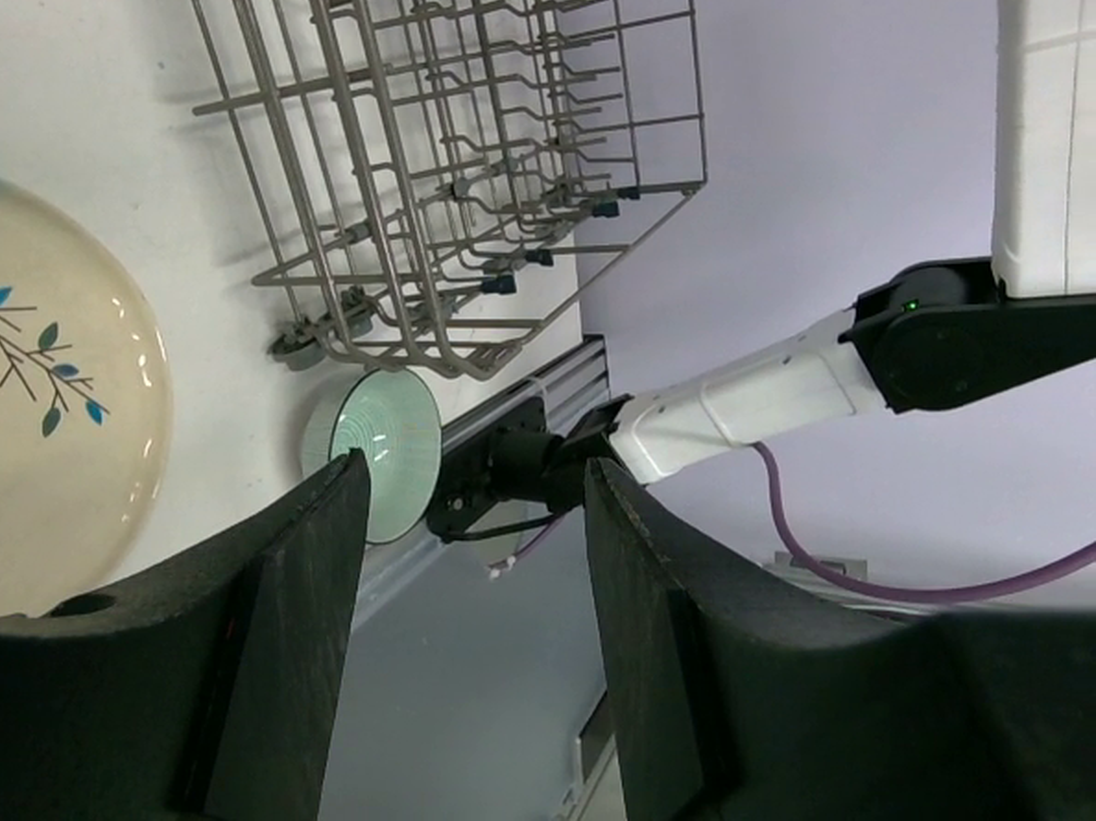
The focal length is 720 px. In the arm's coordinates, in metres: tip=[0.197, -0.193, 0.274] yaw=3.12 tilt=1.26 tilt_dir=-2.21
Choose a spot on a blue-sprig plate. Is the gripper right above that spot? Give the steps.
Blue-sprig plate: pixel (26, 416)
Where the gripper would land: left of the image
Offset right in the image ≈ 0.043 m
Offset up in the image ≈ 0.002 m
Image right, in the arm's axes = (cos(yaw), sin(yaw)) = (cos(3.12), sin(3.12)) = (-1.000, 0.022)
Image up, in the arm's axes = (-sin(yaw), cos(yaw)) = (-0.022, -1.000)
Move = offset right · image right + offset up · image up = 0.043 · (-1.000, 0.022) + 0.002 · (-0.022, -1.000) = (-0.043, -0.001) m
Goal = tip + move = (0.197, -0.193) + (-0.043, -0.001) = (0.154, -0.194) m
Distance to move = √((-0.043)² + (-0.001)²) = 0.043 m
Lined up (within 0.02 m)? 0.043 ≥ 0.02, so no
